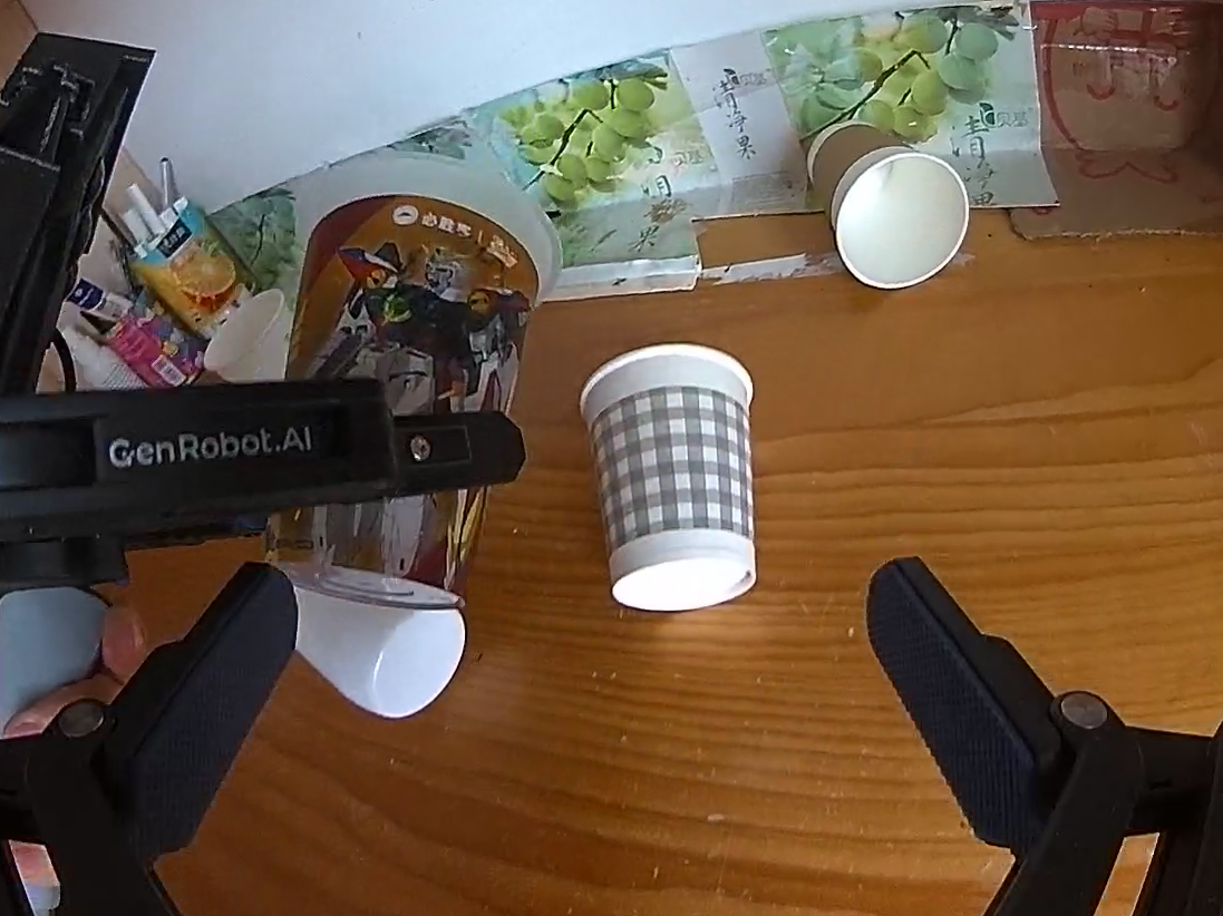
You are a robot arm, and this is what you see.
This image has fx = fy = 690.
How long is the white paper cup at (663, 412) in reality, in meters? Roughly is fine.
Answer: 0.10 meters
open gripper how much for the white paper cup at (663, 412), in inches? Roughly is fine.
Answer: 2 inches
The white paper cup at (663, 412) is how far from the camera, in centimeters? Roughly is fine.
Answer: 25 centimeters
